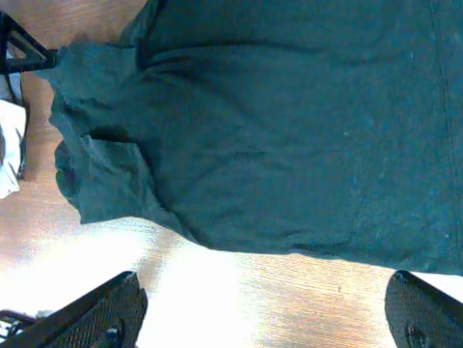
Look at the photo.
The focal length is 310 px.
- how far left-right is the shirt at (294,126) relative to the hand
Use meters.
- 0.031 meters to the right to line up with the shirt at (294,126).
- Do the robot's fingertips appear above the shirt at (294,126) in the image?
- No.
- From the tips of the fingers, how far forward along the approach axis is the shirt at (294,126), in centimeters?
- Roughly 25.2 centimeters.
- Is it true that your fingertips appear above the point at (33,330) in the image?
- Yes.
